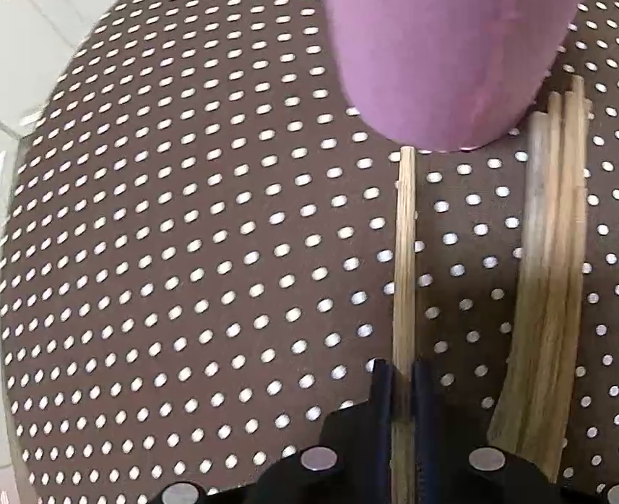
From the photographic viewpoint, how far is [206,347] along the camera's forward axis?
0.16 metres

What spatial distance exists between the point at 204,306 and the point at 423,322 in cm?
7.9

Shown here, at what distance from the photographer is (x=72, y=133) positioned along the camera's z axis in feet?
0.64

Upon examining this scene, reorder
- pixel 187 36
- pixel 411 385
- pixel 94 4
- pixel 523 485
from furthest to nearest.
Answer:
pixel 94 4, pixel 187 36, pixel 411 385, pixel 523 485

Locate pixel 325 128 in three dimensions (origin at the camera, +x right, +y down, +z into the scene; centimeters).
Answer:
(0.5, -4.7, 16.6)

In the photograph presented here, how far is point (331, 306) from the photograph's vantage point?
0.15 m

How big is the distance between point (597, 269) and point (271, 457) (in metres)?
0.13

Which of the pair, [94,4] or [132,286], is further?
[94,4]

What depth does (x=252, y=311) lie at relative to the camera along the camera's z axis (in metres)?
0.16

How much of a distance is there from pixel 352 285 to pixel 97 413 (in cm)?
11.7

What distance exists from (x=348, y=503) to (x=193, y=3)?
0.23m

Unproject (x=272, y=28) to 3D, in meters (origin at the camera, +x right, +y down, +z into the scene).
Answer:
(-0.020, -0.099, 0.183)

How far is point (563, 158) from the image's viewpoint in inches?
5.32

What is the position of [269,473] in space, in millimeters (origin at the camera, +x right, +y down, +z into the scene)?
(-9, 41, 76)

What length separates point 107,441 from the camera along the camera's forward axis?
157 mm

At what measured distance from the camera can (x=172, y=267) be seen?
0.17 metres

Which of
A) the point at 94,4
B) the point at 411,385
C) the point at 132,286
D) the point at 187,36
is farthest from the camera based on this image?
the point at 94,4

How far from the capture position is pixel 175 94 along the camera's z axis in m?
0.18

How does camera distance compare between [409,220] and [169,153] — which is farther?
[169,153]

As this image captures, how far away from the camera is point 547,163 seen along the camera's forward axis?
13.5 cm

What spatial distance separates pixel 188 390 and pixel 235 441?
2.5 cm

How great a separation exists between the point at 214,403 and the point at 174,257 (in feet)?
0.18

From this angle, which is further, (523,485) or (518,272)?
(518,272)
